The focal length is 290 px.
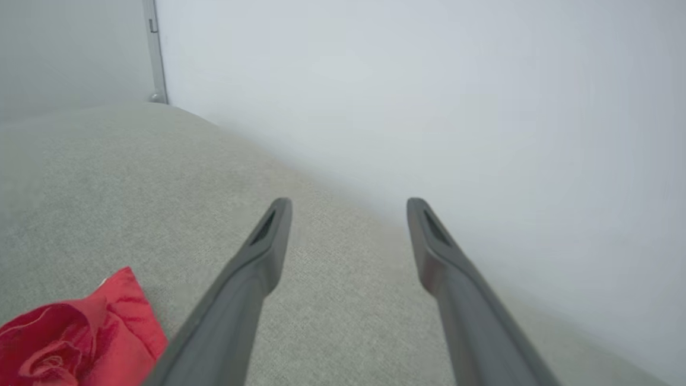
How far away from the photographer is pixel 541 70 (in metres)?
0.401

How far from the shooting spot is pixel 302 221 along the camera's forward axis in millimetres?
393

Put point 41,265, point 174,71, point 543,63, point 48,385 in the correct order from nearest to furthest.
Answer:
point 48,385 → point 41,265 → point 543,63 → point 174,71

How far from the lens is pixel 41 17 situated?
2.109 ft

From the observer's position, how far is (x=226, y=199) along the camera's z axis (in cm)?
39.8

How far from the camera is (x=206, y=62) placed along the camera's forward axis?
0.801 metres

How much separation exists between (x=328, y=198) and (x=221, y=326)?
403 millimetres

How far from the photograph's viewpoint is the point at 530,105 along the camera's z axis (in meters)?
0.424

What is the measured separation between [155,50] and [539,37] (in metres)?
1.026

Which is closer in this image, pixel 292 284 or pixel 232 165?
pixel 292 284

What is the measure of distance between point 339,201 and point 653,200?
444 mm

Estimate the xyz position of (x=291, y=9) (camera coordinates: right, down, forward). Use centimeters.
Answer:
(-10.7, -38.0, 59.1)

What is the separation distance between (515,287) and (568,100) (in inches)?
13.03

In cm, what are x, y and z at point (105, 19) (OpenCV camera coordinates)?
(-64.4, -47.0, 75.1)

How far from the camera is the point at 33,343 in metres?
0.172

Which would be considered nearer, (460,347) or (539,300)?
(460,347)

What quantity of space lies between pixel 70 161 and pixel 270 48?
0.443 meters

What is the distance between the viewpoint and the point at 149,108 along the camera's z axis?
2.084ft

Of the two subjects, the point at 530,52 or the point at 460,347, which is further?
the point at 530,52

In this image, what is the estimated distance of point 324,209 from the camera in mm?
432

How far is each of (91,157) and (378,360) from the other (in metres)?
0.479

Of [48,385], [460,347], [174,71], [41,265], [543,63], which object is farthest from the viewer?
[174,71]

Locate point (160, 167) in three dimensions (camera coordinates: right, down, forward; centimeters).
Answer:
(-27.3, -3.8, 42.9)
